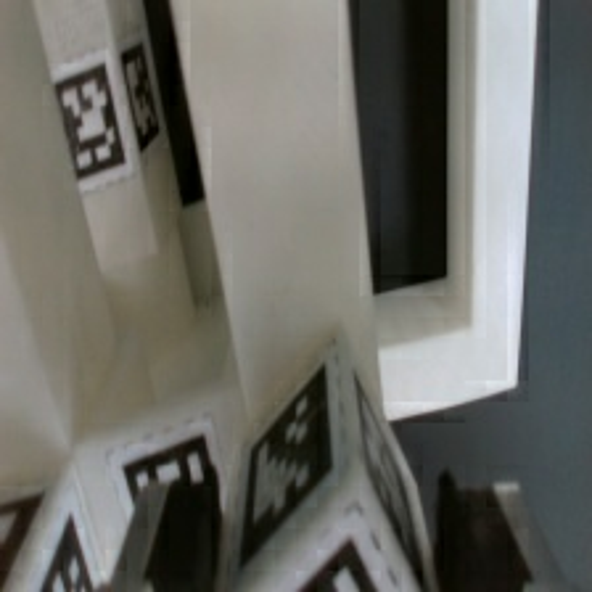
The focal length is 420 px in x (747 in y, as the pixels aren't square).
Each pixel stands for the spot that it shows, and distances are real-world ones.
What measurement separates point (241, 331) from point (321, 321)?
17 mm

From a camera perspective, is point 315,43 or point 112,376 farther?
point 112,376

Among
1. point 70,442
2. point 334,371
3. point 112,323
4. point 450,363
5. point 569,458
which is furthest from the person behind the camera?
point 569,458

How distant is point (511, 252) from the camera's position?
0.535 feet

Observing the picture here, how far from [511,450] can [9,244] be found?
22.6 centimetres

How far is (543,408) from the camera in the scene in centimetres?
21.7

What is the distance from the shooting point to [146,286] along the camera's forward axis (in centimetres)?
15.8

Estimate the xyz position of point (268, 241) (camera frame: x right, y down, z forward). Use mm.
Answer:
(-7, -6, 86)

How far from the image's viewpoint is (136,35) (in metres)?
0.16

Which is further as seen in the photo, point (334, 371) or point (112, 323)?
point (112, 323)

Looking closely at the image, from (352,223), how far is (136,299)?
0.10 meters

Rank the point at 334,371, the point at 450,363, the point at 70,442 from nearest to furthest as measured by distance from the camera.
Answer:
the point at 334,371
the point at 70,442
the point at 450,363

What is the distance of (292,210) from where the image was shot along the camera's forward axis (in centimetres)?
8.4

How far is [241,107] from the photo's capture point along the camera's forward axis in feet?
0.26

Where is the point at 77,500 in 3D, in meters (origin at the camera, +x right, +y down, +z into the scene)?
(-0.050, 0.027, 0.095)

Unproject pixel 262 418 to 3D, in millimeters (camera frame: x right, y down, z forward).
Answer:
(-8, 16, 94)

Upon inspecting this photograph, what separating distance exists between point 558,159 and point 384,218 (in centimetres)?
7.8

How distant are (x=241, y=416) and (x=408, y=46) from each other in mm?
122

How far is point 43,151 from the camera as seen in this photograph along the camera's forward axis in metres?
0.10

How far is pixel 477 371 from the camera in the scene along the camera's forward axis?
17.6 cm

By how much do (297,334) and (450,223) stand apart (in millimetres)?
122

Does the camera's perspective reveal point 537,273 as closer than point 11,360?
No

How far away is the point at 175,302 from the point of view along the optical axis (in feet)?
0.55
